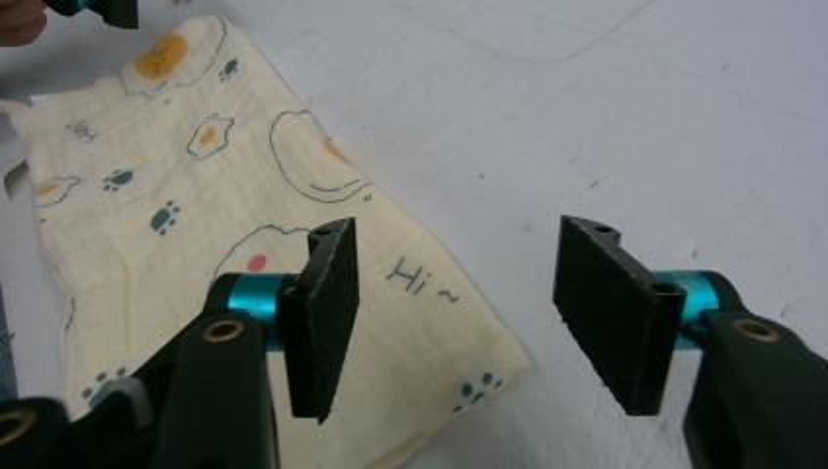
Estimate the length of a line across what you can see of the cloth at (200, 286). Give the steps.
Actual span ≈ 14.5 cm
Endpoints: (65, 393), (352, 167)
Apparent span = √((352 - 65)² + (393 - 167)²) = 365 px
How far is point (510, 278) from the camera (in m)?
0.151
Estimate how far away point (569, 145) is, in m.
0.178
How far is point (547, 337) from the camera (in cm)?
13.7
